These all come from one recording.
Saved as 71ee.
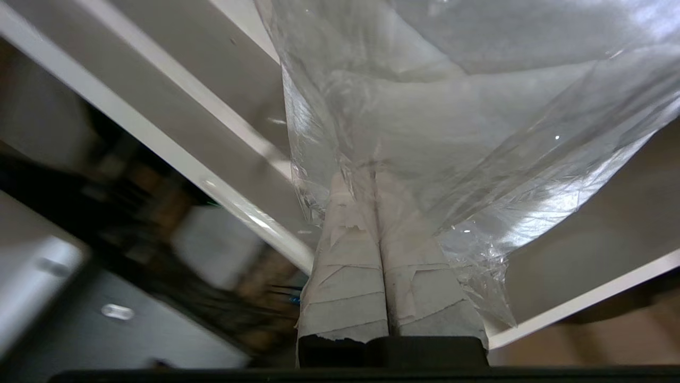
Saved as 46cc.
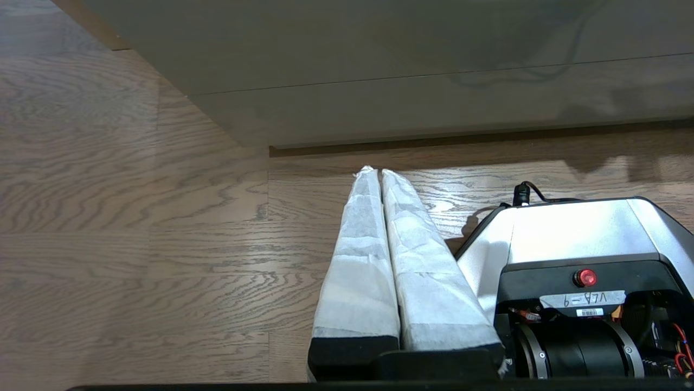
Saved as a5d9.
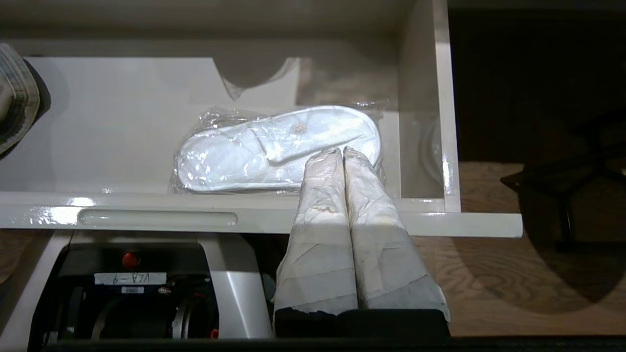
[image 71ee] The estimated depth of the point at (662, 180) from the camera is 12.8 inches.
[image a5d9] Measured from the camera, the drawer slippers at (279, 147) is 16.3 inches away.
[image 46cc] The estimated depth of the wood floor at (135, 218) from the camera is 35.1 inches.
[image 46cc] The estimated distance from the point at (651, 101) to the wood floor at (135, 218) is 46.5 inches.
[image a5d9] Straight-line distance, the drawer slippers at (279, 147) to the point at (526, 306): 30.8 inches.
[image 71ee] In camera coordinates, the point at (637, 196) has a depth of 13.2 inches.
